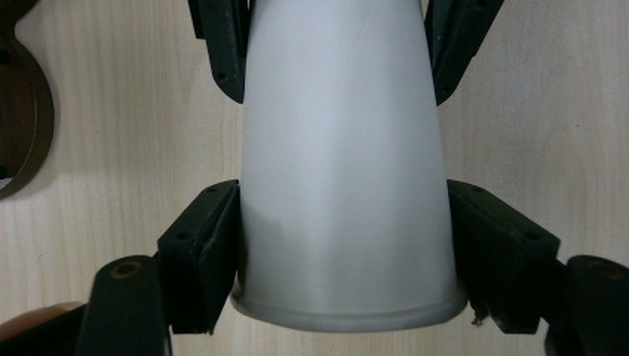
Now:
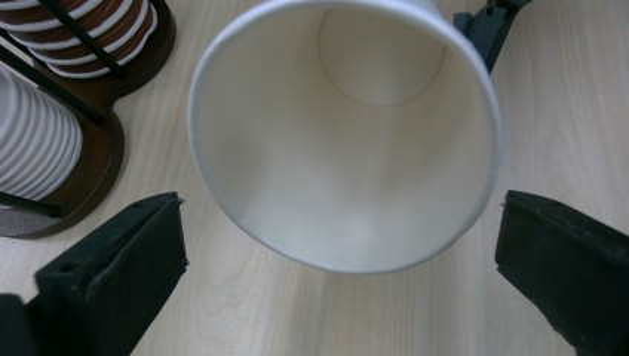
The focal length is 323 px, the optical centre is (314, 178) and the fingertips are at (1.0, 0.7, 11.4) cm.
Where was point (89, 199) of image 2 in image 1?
[32, 153]
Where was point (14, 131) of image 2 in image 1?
out of view
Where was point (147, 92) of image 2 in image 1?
[49, 8]
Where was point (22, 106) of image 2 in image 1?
out of view
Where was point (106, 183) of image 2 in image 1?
[43, 132]
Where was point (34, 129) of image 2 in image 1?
out of view
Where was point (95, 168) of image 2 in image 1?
[23, 117]
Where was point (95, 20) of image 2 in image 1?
out of view
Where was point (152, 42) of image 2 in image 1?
out of view
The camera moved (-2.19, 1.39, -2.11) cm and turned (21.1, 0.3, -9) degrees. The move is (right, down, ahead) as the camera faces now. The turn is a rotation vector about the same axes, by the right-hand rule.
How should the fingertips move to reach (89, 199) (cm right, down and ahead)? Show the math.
Same point in image 1: (32, 153)
Lens distortion: small
Without the rotation = (32, 153) rotated by (-21.1, -0.3, 9) degrees = (23, 228)
Parallax in x = 23 − 89 = -66 px
Pixels from centre = 23 − 314 = -291 px
Depth = (focal length × move right − pixels from centre × move ahead) / parallax = (323 × (-2.19) − (-291) × (-2.11)) / (-66) = (-707.37 − 614.01) / (-66) = -1321.38 / (-66) = 20.0 cm
Right of the camera ≈ -14.1 cm
Down from the camera ≈ 1.3 cm
Offset = (right, down, depth) − fingertips = (-14.1, 1.3, 20.0) − (1.0, 0.7, 11.4) = (-15.1, 0.6, 8.6) cm
Would closing now pinch that exact spot? no
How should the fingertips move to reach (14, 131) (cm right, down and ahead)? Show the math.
Same point in image 1: out of view, so can't triangulate
Estimated depth ≈ 16.6 cm
Right of the camera ≈ -15.6 cm
Down from the camera ≈ -2.5 cm
Offset = (right, down, depth) − fingertips = (-15.6, -2.5, 16.6) − (1.0, 0.7, 11.4) = (-16.6, -3.2, 5.2) cm
Would closing now pinch that exact spot? no
